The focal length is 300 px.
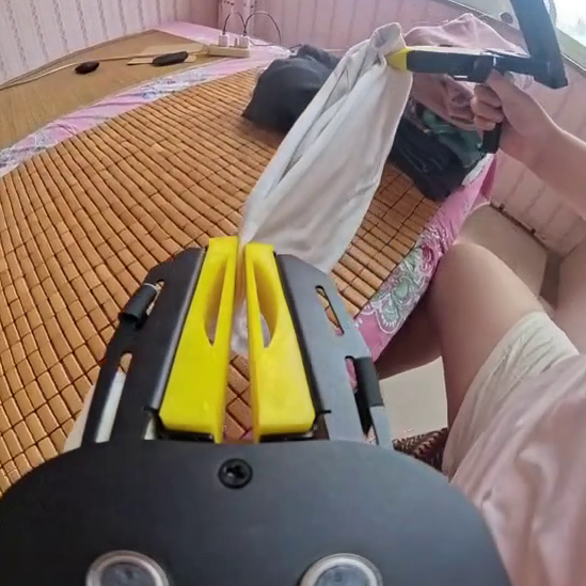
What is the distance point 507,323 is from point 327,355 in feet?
1.541

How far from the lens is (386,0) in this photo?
3.700ft

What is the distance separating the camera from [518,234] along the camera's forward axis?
1.635 metres

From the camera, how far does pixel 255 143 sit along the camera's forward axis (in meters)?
0.717

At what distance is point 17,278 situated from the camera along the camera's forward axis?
0.431 metres

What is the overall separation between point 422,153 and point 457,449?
24.96 inches

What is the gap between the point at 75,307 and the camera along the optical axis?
1.417 feet

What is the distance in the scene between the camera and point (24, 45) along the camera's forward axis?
32.39 inches

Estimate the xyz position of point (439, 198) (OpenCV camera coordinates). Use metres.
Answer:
(0.369, -0.218, 0.680)

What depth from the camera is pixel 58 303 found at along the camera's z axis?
0.428 metres

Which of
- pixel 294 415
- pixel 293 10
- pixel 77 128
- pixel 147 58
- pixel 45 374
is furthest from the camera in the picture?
pixel 293 10

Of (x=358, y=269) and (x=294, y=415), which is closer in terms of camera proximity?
(x=294, y=415)

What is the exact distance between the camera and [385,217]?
63.3 centimetres

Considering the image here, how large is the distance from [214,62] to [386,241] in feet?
3.628

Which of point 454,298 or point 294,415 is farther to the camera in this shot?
point 454,298

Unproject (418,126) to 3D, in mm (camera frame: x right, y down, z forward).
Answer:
(329, -395, 644)

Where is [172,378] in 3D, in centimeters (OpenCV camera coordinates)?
(-2.9, 2.2, 6.9)

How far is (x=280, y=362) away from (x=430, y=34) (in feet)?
2.520

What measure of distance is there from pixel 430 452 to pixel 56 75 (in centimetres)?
200.0

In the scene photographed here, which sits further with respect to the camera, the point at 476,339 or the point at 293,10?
the point at 293,10

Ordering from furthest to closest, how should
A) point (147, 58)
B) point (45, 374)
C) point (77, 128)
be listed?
point (147, 58) > point (77, 128) > point (45, 374)

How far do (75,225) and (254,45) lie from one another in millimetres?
1295

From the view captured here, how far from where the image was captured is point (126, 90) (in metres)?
0.829
